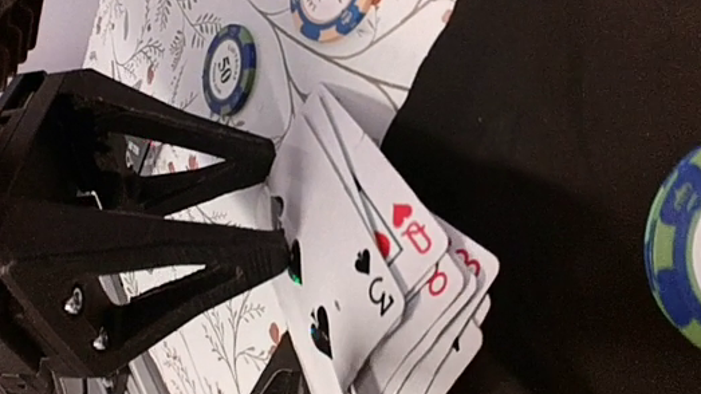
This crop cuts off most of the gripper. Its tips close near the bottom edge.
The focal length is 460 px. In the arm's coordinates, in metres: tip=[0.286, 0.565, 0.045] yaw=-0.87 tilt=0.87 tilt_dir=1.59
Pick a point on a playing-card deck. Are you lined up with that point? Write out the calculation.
Playing-card deck: pixel (384, 287)
Where the gripper would land if lowered vertically: (378, 383)
Gap right in the image ~ 0.001 m
Gap up in the image ~ 0.023 m
Image right, in the arm's axes = (cos(yaw), sin(yaw)) = (cos(-0.87), sin(-0.87)) = (0.645, -0.764)
Image up, in the arm's axes = (-sin(yaw), cos(yaw)) = (0.764, 0.645)
Move = gap right * image right + gap up * image up = 0.001 * (0.645, -0.764) + 0.023 * (0.764, 0.645) = (0.018, 0.014) m
Target = tip + move = (0.286, 0.565) + (0.018, 0.014) = (0.304, 0.579) m
Length of the move = sqrt(0.018**2 + 0.014**2) = 0.023 m
Lined up (within 0.02 m)? 0.023 >= 0.02, so no
